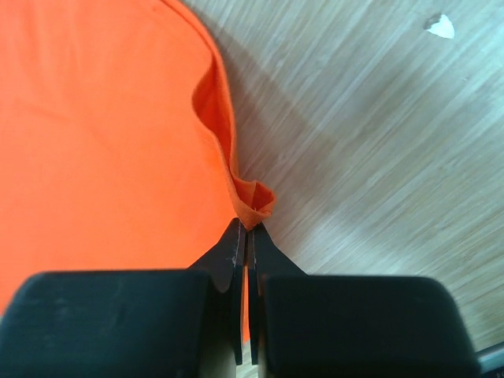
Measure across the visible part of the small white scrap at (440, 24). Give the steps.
True span ≈ 1.3 cm
Edge pixels: (427, 19), (454, 30)
Span in the image = √((454 - 427)² + (30 - 19)²) = 29 px
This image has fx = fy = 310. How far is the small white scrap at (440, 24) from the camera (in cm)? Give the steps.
Depth = focal length × true span / span in the image = 310 × 1.3 / 29 = 13.9 cm
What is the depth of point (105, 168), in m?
0.285
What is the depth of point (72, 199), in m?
0.319
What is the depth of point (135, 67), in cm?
23.5
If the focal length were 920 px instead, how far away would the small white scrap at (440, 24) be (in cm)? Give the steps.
Depth = focal length × true span / span in the image = 920 × 1.3 / 29 = 41.2 cm
